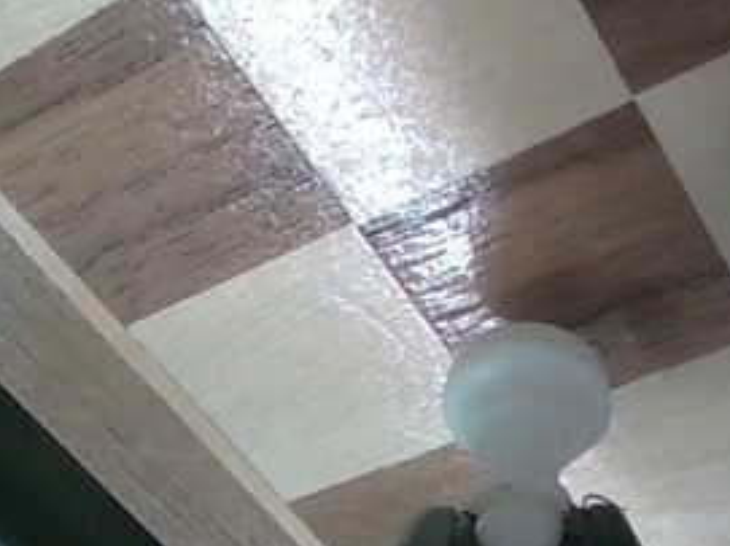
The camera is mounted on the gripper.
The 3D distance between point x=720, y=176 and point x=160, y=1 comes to 5.3 centimetres.
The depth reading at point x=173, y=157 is 10.6 centimetres.
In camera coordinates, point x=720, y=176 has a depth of 9.4 centimetres.
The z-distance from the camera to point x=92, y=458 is 13.5 centimetres.
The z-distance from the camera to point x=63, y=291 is 11.9 centimetres.
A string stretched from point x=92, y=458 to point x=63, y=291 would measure 2.5 centimetres.
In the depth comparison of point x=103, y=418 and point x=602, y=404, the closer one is point x=602, y=404.
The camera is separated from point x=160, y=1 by 9.6 centimetres.
